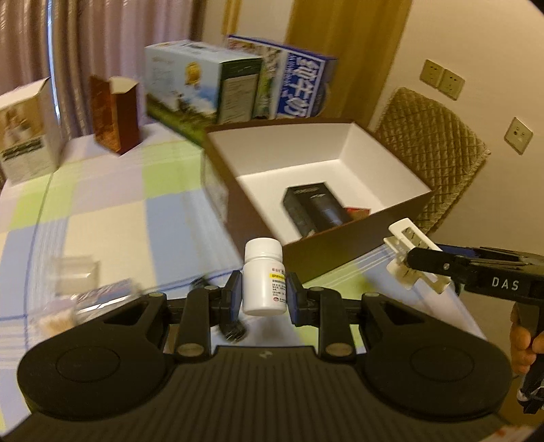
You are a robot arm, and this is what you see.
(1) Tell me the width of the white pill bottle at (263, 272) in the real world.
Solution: Roughly 0.025 meters
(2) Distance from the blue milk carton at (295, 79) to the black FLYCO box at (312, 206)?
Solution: Roughly 0.333 meters
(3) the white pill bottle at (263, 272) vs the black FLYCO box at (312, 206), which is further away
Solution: The black FLYCO box
